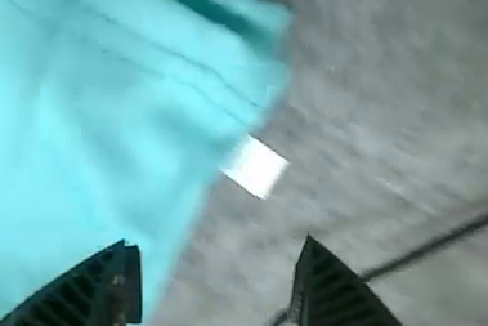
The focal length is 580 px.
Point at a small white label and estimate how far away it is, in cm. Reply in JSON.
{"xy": [256, 166], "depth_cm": 18.6}
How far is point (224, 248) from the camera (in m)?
0.20
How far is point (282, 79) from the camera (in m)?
0.17
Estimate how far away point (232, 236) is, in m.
0.20
